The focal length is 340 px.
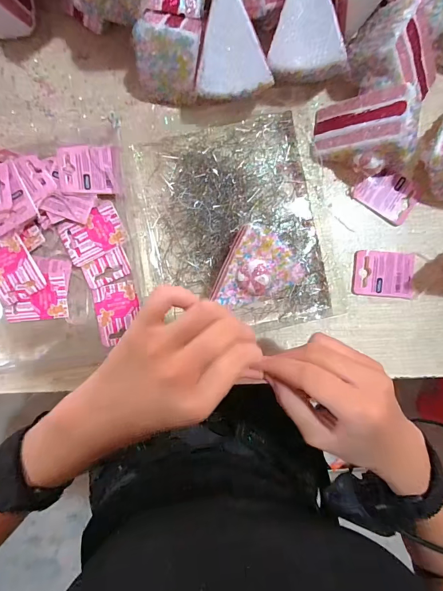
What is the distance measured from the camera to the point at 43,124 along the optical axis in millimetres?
332

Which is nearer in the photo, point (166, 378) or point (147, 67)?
point (166, 378)

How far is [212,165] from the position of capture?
0.332 meters

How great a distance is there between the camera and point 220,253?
336 mm

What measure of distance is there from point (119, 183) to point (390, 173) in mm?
267

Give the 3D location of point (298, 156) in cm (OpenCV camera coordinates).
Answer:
(7.6, -13.8, 33.8)

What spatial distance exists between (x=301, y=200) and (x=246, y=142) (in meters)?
0.078

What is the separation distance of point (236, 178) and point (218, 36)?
0.369 ft

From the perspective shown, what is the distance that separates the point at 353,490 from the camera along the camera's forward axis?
27.6 cm

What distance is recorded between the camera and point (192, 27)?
0.953 feet

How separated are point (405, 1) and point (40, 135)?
33.7 centimetres

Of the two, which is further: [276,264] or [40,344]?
[40,344]

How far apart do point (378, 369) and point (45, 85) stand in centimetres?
39.3

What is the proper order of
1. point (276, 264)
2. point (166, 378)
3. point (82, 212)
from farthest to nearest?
point (82, 212) > point (276, 264) > point (166, 378)

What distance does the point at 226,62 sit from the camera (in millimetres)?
279

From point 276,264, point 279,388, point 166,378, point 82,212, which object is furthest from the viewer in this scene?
point 82,212

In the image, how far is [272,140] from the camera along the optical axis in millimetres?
336

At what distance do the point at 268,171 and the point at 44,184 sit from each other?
21.1 centimetres

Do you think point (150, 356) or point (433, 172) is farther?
point (433, 172)

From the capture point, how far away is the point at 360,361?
0.239 metres

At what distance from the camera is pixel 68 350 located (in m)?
0.345

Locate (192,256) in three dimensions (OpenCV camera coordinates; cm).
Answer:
(-2.9, -3.9, 34.0)

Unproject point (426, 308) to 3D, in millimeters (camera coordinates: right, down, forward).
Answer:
(209, 14, 347)
